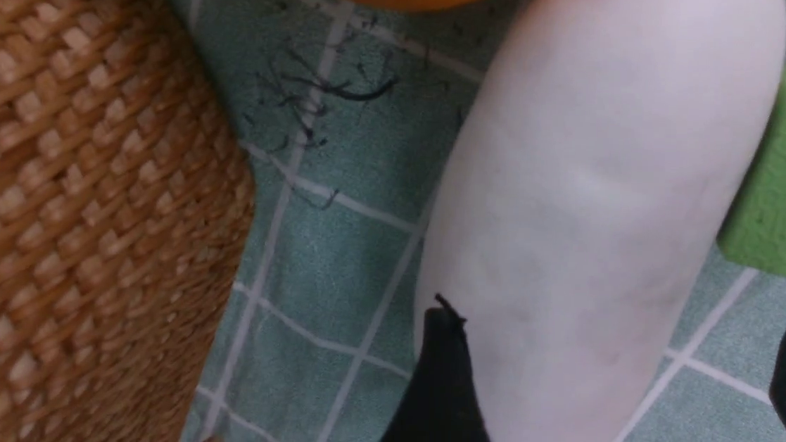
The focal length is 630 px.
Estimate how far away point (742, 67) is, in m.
0.106
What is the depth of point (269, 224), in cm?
19.7
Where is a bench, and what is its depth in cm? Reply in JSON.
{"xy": [344, 245], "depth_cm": 19.3}
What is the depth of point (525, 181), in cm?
11.8
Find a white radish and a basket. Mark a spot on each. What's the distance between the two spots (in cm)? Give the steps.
White radish: at (597, 182), depth: about 11.3 cm
Basket: at (63, 182), depth: about 12.7 cm
Gap across the image: about 10.2 cm
Depth gap = 12.7 - 11.3 = 1.4 cm
Distance = sqrt(gap across the image^2 + depth gap^2) = sqrt(10.2^2 + 1.4^2) = 10.3 cm
